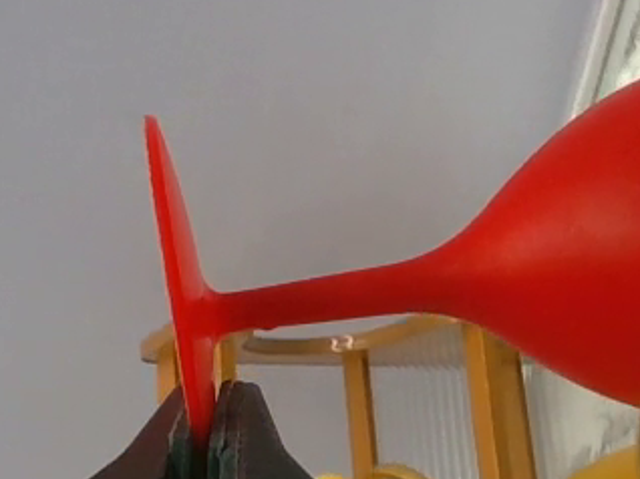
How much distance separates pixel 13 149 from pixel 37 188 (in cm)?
2.6

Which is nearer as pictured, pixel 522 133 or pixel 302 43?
pixel 302 43

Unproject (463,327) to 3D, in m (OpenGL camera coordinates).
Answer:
(0.078, -0.049, -0.438)

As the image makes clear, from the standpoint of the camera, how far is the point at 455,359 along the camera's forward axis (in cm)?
56.2

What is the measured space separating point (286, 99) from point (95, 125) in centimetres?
12.3

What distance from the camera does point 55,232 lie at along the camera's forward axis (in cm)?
46.7

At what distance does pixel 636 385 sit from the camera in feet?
0.482

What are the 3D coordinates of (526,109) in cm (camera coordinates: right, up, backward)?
(14.9, 9.3, -59.7)

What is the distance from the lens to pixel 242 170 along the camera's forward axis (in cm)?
51.2

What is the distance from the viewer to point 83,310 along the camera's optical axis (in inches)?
19.20

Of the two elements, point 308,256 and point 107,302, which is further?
point 308,256

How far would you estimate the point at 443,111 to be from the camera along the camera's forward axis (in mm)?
567

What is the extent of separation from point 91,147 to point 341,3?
0.182 meters

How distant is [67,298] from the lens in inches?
18.96

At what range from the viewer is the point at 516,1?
569mm

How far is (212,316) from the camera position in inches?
5.30

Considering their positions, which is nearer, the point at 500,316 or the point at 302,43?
the point at 500,316

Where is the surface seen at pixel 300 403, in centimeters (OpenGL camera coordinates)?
(-1.4, -11.4, -54.2)

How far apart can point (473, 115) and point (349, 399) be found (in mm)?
220

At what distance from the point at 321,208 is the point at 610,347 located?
0.407 metres

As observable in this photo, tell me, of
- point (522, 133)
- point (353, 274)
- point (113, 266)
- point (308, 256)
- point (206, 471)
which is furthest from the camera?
point (522, 133)

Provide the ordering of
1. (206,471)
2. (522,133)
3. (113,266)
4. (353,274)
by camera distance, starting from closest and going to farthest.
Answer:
(206,471)
(353,274)
(113,266)
(522,133)

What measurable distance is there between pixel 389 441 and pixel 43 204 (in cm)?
28.1
